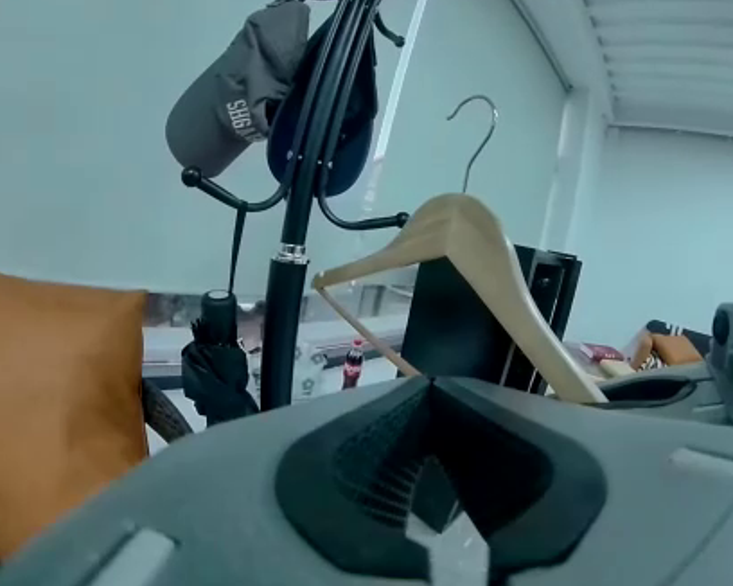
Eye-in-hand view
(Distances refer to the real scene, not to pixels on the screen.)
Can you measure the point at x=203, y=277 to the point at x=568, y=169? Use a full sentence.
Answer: In the real scene, the point at x=203, y=277 and the point at x=568, y=169 are separated by 254.1 cm, point to point.
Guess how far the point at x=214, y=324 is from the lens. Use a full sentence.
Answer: The picture puts the point at x=214, y=324 at a depth of 31.2 cm.
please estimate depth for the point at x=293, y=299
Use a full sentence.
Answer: The camera's distance to the point at x=293, y=299 comes out to 36.7 cm.
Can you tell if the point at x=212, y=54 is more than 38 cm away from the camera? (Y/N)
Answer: Y
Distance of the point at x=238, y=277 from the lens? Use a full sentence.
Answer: The camera depth at the point at x=238, y=277 is 77.3 cm.
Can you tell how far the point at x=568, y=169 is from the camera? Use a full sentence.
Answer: The range from the camera to the point at x=568, y=169 is 171.2 cm.
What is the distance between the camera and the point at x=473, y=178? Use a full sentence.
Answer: Seen from the camera, the point at x=473, y=178 lies at a depth of 120.7 cm.
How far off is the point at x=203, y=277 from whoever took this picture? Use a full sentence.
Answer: The point at x=203, y=277 has a depth from the camera of 72.8 cm.
